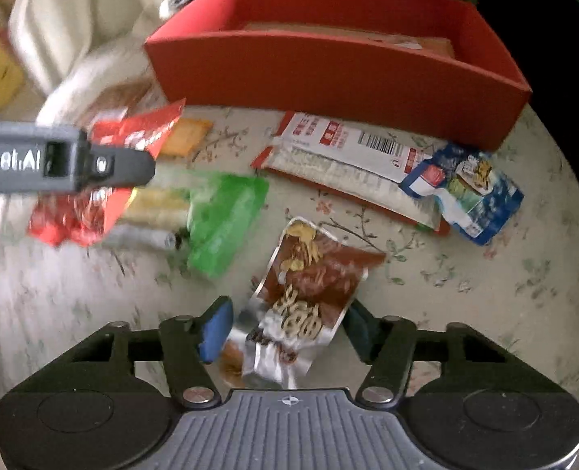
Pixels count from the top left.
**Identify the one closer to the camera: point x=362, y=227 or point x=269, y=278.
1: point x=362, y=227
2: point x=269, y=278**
2: point x=269, y=278

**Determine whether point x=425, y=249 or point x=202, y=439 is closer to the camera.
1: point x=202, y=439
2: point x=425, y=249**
1: point x=202, y=439

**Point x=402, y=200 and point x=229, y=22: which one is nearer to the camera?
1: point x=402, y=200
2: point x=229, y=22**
1: point x=402, y=200

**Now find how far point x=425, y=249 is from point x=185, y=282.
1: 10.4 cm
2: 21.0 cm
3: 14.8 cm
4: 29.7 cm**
3: 14.8 cm

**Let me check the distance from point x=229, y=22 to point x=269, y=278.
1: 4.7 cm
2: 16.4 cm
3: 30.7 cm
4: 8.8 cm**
3: 30.7 cm

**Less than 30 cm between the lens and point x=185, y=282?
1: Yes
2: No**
1: Yes

